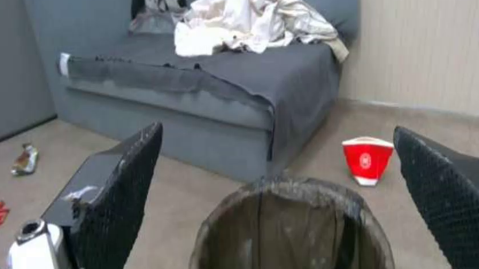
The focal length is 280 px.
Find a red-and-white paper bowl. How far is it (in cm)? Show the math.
Pixel: (366, 154)
Endpoints: (347, 161), (388, 161)
Apparent size = 388 - 347 = 41 px
Actual size ≈ 12.2 cm
Distance from the camera = focal length * actual size / apparent size = 280 * 12.2 / 41 = 83.3 cm
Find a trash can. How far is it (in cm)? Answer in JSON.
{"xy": [290, 249], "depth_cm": 47.1}
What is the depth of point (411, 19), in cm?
121.2
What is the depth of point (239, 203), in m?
0.438
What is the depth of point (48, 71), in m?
1.490
